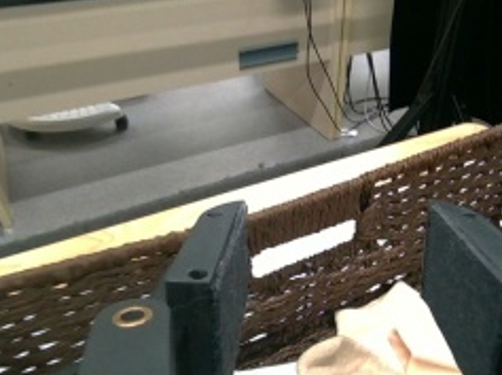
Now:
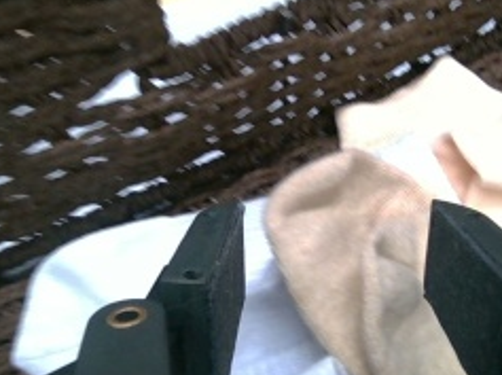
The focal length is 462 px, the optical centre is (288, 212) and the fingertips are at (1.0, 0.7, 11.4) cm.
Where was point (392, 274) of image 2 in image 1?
out of view
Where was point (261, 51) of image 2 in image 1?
[295, 281]
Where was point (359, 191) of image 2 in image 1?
[345, 359]
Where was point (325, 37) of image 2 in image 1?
[328, 274]
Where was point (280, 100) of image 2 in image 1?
[303, 305]
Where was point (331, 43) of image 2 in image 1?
[332, 277]
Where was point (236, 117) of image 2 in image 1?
[278, 315]
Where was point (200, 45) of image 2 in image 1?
[265, 278]
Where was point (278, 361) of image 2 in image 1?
out of view
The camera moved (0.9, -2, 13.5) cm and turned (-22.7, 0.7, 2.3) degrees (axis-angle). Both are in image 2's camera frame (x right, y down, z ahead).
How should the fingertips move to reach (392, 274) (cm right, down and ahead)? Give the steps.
In image 1: out of view, so can't triangulate
Estimated depth ≈ 11.4 cm
Right of the camera = (x - centre x) * depth / focal length = (392 - 288) * 11.4 / 462 = 2.6 cm
Down from the camera = (y - centre y) * depth / focal length = (274 - 212) * 11.4 / 462 = 1.5 cm
Offset = (right, down, depth) - fingertips = (2.6, 1.5, 11.4) - (1.0, 0.7, 11.4) = (1.6, 0.8, 0.0) cm
Between the fingers? yes
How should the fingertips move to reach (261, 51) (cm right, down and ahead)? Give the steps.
In image 1: (295, 281)
Lens distortion: small
Without the rotation = (295, 281) rotated by (22.7, -0.7, -2.3) degrees = (288, 95)
Disparity in y = 95 - 51 = 44 px
Pixels from centre = 95 - 212 = -117 px
Depth = (focal length * move down - pixels from centre * move ahead) / disparity = (462 * (-2) - (-117) * 13.5) / 44 = (-924 - (-1579.5)) / 44 = 655.5 / 44 = 14.9 cm
Right of the camera = (x - centre x) * depth / focal length = (261 - 288) * 14.9 / 462 = -0.9 cm
Down from the camera = (y - centre y) * depth / focal length = (51 - 212) * 14.9 / 462 = -5.2 cm
Offset = (right, down, depth) - fingertips = (-0.9, -5.2, 14.9) - (1.0, 0.7, 11.4) = (-1.9, -5.9, 3.5) cm
Between the fingers? no
